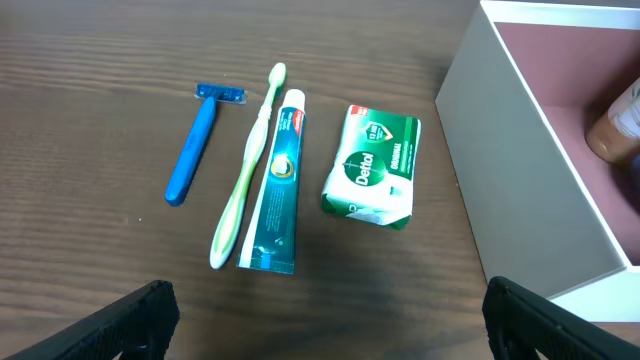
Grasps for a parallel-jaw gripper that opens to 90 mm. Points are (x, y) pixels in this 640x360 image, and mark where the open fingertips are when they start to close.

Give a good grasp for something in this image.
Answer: [[327, 159], [416, 180]]

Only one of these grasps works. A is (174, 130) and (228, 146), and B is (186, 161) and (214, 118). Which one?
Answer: A

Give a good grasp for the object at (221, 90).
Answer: [[180, 133], [222, 145]]

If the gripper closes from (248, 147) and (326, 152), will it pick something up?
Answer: No

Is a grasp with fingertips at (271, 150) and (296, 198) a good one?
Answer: No

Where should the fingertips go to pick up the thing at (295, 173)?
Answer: [[251, 171], [315, 175]]

